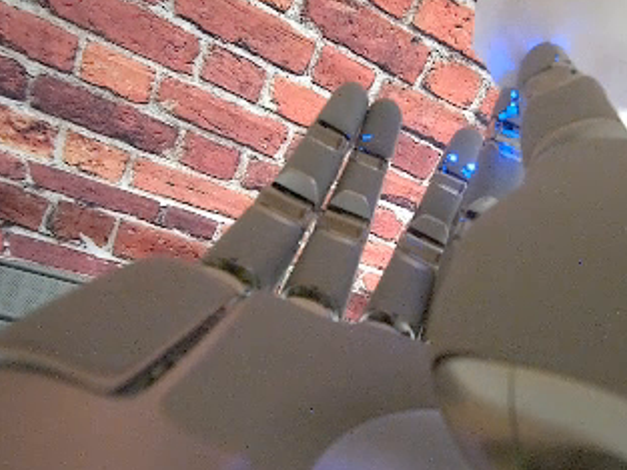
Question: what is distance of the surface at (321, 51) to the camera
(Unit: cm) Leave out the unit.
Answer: 64.1

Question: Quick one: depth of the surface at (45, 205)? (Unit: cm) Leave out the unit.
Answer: 82.6

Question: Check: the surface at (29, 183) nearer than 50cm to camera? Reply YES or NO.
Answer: NO

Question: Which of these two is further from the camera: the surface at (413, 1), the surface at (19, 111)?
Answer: surface at (19, 111)

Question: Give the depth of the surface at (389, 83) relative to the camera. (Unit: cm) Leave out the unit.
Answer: 65.7

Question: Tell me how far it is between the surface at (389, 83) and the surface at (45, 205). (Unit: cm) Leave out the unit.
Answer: 57.6

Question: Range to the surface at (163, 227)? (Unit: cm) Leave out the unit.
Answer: 84.3

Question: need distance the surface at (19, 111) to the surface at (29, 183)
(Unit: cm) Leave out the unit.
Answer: 11.5

